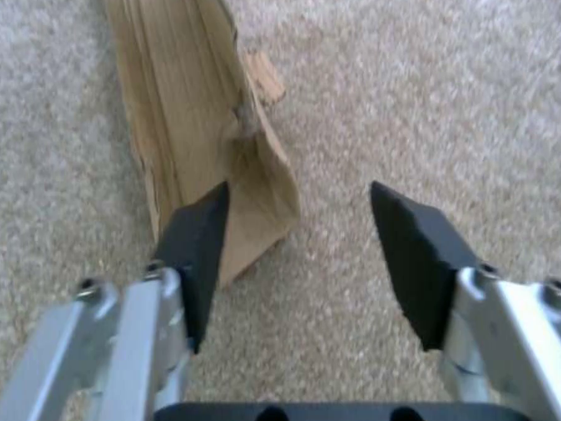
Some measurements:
How far away does the torn brown cardboard strip at (x=193, y=120) sit from the point where this was shot (millimeters)?
153 mm.

is point (x=150, y=47) more distant from the lens than point (x=234, y=316)
True or false?
True.

What's nearer the camera in this picture, point (x=354, y=12) or point (x=424, y=262)?
Point (x=424, y=262).

Can you measure point (x=424, y=262) to the torn brown cardboard strip at (x=193, y=120) (millimeters)?
119 mm.

I'd like the distance from the camera to point (x=195, y=38). [millimeters]
172 mm.

So how far away from us is point (x=334, y=335) in this picture (millimeters)?
134 mm.

How far does point (x=314, y=148) lie from the point of view of this shot (millimeters)?
163 mm.

